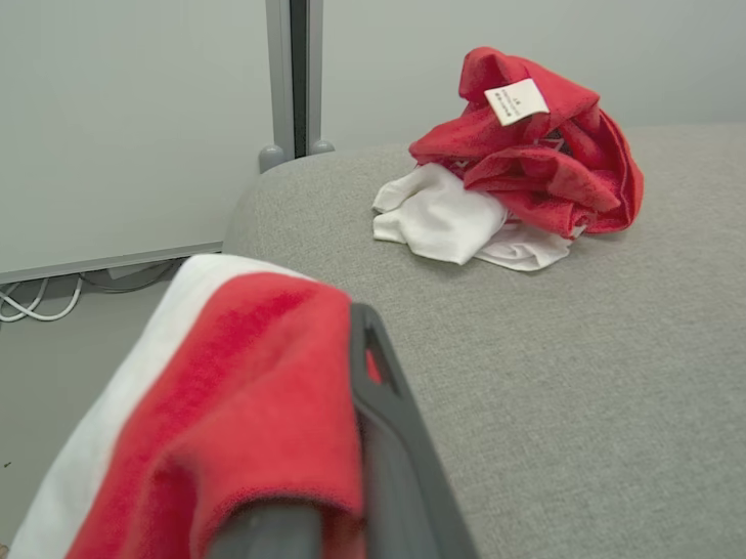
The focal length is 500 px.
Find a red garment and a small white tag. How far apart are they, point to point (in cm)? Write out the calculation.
Red garment: pixel (554, 165), depth ≈ 28.9 cm
Small white tag: pixel (518, 100), depth ≈ 27.5 cm
Offset in the image plane ≈ 4.1 cm
Depth offset = 28.9 − 27.5 = 1.4 cm
Total distance = √(offset in the image plane² + depth offset²) = √(4.1² + 1.4²) = 4.3 cm
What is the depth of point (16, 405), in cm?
66.5
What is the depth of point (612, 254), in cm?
33.8
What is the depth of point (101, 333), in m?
0.775
